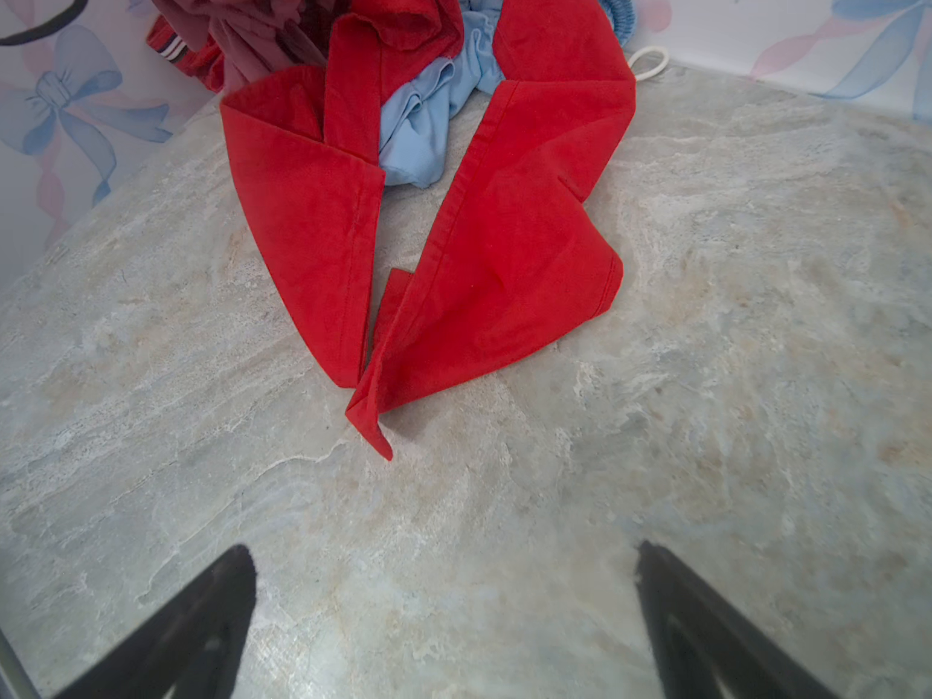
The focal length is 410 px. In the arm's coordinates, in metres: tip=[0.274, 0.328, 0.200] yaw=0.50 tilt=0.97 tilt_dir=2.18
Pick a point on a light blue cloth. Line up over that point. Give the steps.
Light blue cloth: pixel (419, 111)
Where the gripper would land: (487, 568)
Error right in the picture ≈ -0.045 m
Error up in the picture ≈ 0.364 m
Picture right, in the arm's axes = (cos(yaw), sin(yaw)) = (cos(0.50), sin(0.50)) = (0.878, 0.479)
Picture up, in the arm's axes = (-sin(yaw), cos(yaw)) = (-0.479, 0.878)
Move = error right × picture right + error up × picture up = -0.045 × (0.878, 0.479) + 0.364 × (-0.479, 0.878) = (-0.214, 0.298) m
New position = tip + move = (0.274, 0.328) + (-0.214, 0.298) = (0.060, 0.626) m
Distance to move = √((-0.214)² + 0.298²) = 0.367 m
Lined up to begin with (within 0.02 m)? 0.367 ≥ 0.02, so no
